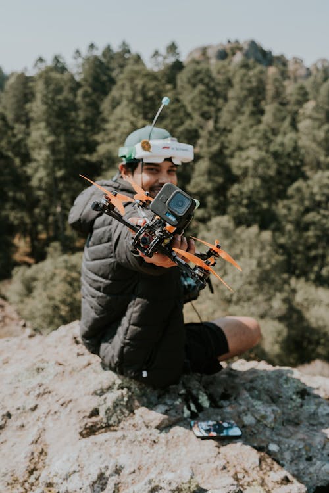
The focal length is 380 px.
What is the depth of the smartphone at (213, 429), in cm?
277.9
